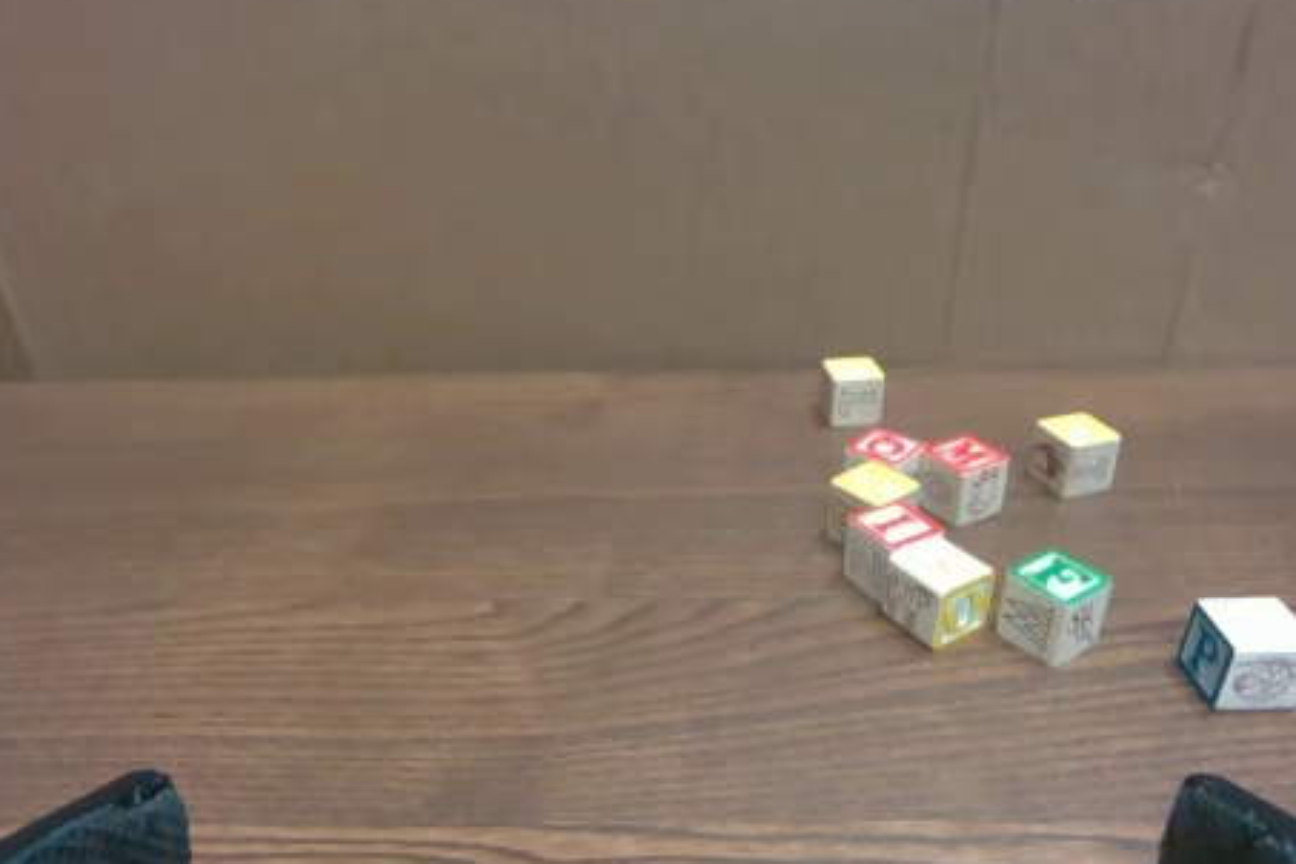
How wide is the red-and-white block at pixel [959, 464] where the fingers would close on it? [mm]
about 40 mm
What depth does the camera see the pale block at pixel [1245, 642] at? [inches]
about 12.7 in
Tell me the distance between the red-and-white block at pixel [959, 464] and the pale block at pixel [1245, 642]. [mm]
about 145 mm
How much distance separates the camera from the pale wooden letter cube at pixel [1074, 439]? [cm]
about 45.6 cm
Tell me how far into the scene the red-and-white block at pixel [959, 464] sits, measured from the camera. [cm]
about 43.4 cm
